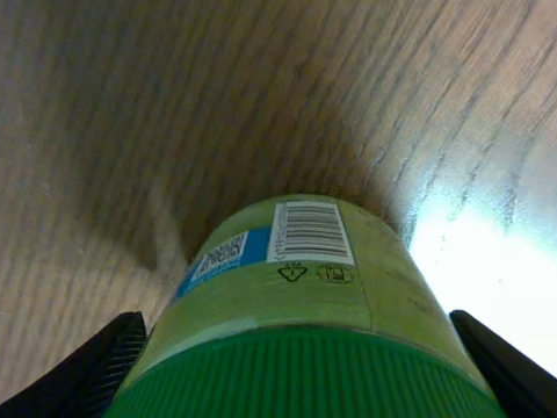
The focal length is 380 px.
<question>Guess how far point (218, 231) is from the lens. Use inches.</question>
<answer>It's 4.1 inches away.</answer>
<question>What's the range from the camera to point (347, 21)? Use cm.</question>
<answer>The camera is 9.1 centimetres from point (347, 21).</answer>
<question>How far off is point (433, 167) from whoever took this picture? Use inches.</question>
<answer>It's about 4.0 inches away.</answer>
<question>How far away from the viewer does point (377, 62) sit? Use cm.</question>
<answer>It's roughly 9.3 centimetres from the lens.</answer>
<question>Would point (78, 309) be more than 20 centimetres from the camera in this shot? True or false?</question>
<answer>False</answer>
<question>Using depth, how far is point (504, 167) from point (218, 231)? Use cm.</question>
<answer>Roughly 8.0 centimetres in a straight line.</answer>
